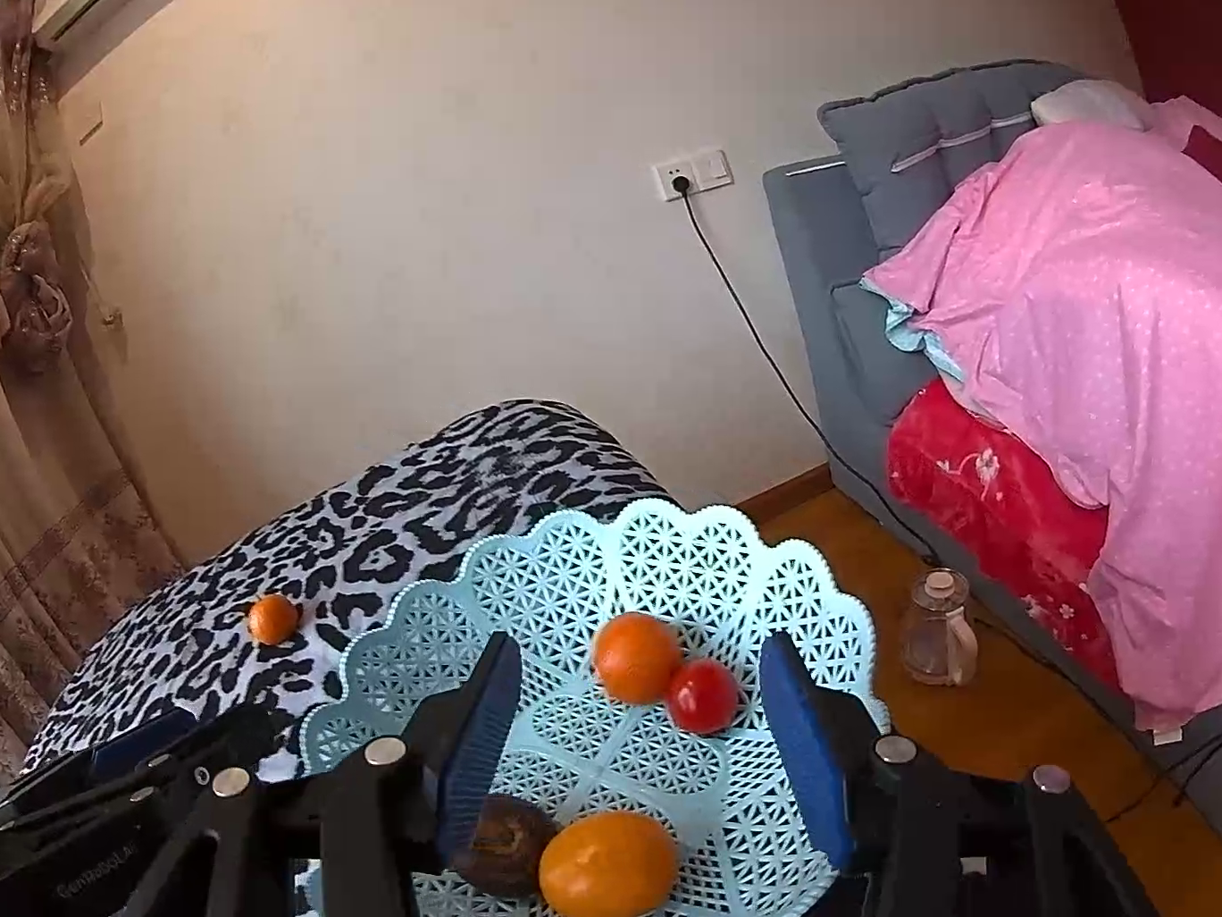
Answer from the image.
Query: With y measured upward from the image's bottom edge, which of the lone orange located at column 273, row 619 or the dark brown fruit located at column 504, row 843 comes first when sorting by y descending?
1. the lone orange
2. the dark brown fruit
Result: 1
Query: Towing the dark brown fruit located at column 504, row 843 and the lone orange located at column 273, row 619 away from the lens together, is the lone orange located at column 273, row 619 the trailing one?
1. no
2. yes
Result: 1
Query: Along the image's horizontal, which way should someone push the red tomato located at column 702, row 695 to move it toward the lone orange located at column 273, row 619, right or left?
1. right
2. left
Result: 2
Query: Comparing closeness to the camera, which of these claims is accurate: the red tomato located at column 702, row 695 is nearer or the lone orange located at column 273, row 619 is nearer?
1. the red tomato is nearer
2. the lone orange is nearer
Result: 1
Query: If this image were projected onto a thin screen and watched from behind the screen, would the red tomato located at column 702, row 695 appear to the left or right of the lone orange located at column 273, row 619?
1. right
2. left
Result: 2
